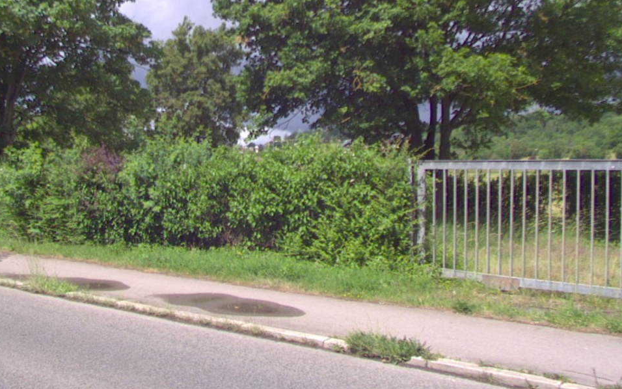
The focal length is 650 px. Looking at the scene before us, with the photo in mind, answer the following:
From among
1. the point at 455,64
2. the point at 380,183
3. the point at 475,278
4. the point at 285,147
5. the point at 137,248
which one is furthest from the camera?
the point at 455,64

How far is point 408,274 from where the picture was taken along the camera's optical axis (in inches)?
389

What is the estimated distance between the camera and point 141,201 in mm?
12540

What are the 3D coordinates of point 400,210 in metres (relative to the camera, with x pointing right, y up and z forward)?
(1.31, -0.22, 10.22)

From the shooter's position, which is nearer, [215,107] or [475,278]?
[475,278]

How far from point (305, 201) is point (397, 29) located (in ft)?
28.2

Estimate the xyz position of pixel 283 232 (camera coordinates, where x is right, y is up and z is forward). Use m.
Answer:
(-0.48, -0.63, 11.16)

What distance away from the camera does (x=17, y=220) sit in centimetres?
1440

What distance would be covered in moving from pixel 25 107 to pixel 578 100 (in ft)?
59.8

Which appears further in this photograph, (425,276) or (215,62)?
(215,62)

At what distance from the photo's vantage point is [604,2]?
1679 centimetres

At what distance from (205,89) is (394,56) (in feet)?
71.2

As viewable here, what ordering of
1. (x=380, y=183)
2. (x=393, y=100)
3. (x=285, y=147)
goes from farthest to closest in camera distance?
(x=393, y=100) > (x=285, y=147) > (x=380, y=183)

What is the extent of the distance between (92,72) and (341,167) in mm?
11156

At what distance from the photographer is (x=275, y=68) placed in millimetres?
20906

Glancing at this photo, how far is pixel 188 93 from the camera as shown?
37.6 metres

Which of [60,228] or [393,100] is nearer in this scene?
[60,228]

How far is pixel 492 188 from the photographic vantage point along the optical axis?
378 inches

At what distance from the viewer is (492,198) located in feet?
31.6

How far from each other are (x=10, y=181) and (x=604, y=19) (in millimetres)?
14713

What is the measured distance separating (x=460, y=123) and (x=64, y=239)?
529 inches

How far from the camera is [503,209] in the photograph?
9.48m

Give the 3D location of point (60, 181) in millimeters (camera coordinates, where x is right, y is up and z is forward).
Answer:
(-5672, 260, 14052)
